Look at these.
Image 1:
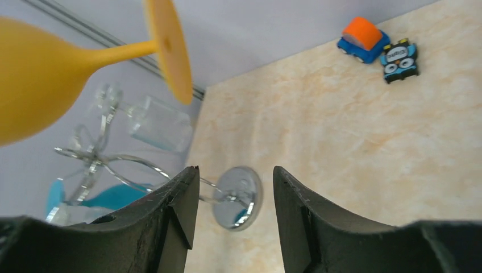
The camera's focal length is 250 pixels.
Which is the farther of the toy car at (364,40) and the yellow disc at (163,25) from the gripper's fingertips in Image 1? the toy car
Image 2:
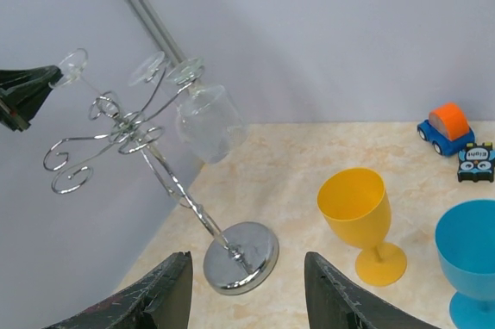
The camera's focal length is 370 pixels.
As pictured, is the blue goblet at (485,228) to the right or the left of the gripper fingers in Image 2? right
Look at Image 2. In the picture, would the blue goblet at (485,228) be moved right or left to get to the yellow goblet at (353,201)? left
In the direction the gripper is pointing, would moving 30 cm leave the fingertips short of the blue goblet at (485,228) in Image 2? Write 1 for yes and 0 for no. 0
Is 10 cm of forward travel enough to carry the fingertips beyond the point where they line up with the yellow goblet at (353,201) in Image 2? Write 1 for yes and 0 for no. 0
